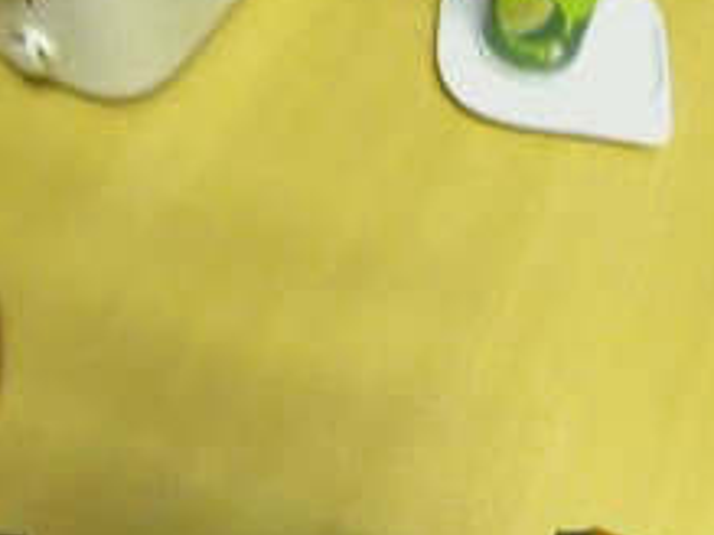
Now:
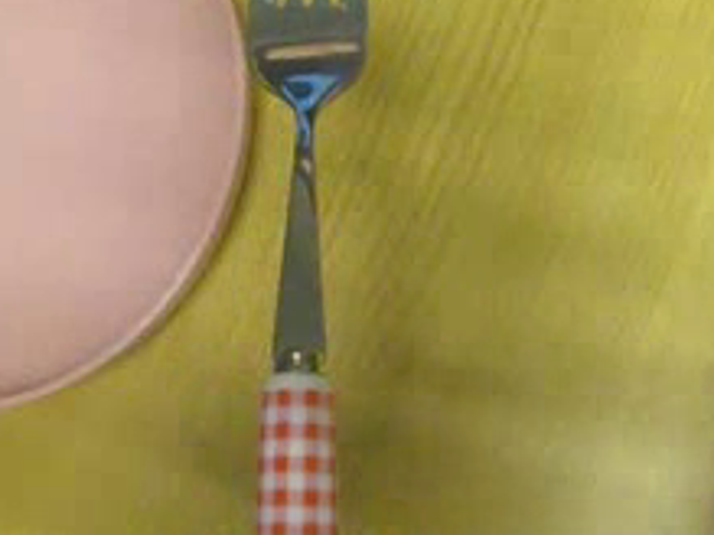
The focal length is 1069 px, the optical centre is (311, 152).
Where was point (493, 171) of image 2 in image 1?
[139, 439]
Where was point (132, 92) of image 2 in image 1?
out of view
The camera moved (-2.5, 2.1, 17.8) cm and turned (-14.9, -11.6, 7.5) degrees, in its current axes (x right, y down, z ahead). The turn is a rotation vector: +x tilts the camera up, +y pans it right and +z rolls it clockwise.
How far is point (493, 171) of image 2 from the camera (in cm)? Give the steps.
In image 1: (139, 439)
Lens distortion: too large to triangulate
Estimated depth ≈ 33.3 cm
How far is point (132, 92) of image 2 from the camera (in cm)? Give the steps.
In image 1: out of view, so can't triangulate
Estimated depth ≈ 36.2 cm
